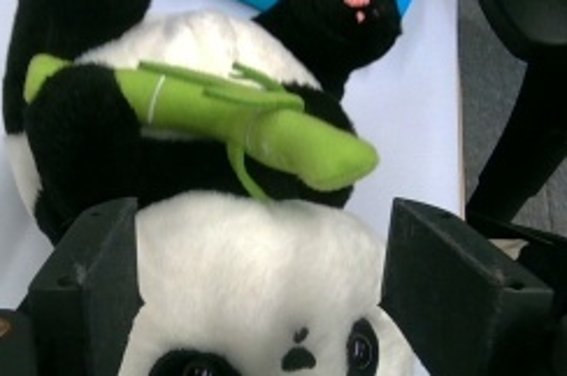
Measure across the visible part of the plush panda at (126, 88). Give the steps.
Physical size ~ 12.7 cm
Opposite edges: (5, 73), (344, 115)
Size in pixels = sqrt((344 - 5)**2 + (115 - 73)**2) = 342 px
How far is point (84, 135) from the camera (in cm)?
15.7
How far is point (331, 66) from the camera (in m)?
0.211
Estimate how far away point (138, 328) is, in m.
0.138
